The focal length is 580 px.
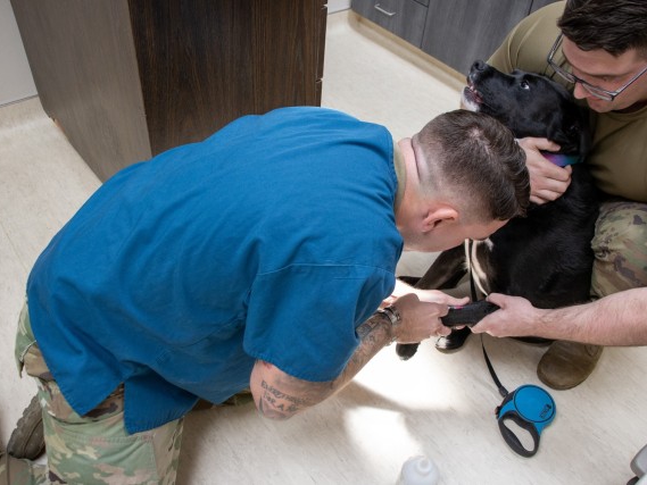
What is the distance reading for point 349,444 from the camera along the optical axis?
4.69 ft

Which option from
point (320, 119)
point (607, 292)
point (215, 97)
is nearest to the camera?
point (320, 119)

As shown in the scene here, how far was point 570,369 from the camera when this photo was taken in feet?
5.14

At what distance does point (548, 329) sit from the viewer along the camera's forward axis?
4.40ft

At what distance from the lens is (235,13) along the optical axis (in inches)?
60.7

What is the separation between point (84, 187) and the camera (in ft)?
6.66

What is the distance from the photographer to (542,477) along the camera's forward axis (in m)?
1.41

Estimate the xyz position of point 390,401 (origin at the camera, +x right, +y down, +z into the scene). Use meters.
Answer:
(0.18, 0.42, 1.52)

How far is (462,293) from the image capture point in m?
1.79

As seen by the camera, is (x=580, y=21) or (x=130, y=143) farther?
(x=130, y=143)

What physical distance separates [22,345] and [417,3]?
7.56ft

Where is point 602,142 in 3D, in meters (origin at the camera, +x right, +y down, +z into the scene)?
(0.64, -0.23, 1.31)

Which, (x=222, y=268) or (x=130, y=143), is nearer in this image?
(x=222, y=268)

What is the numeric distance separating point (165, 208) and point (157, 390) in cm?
42

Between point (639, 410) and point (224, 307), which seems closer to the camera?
point (224, 307)

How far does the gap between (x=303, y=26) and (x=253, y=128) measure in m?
0.87

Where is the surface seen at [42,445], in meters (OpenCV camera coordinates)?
(-0.65, 0.47, 1.35)

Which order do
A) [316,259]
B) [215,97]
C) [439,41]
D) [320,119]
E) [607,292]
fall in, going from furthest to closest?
[439,41], [215,97], [607,292], [320,119], [316,259]

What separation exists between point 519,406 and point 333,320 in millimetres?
862

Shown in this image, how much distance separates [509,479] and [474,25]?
190 centimetres

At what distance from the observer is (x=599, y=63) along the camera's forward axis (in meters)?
1.09

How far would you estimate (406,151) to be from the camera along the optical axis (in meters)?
0.99

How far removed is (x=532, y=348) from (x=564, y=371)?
0.43ft
